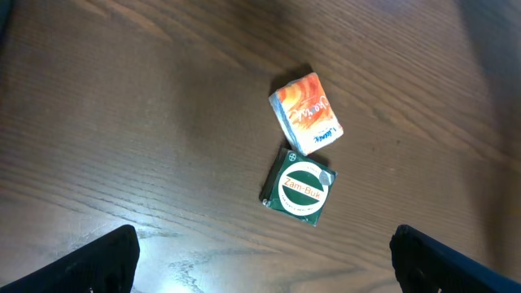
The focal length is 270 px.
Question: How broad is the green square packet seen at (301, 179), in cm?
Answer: 6.5

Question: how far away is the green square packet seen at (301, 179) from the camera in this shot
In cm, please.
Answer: 27.0

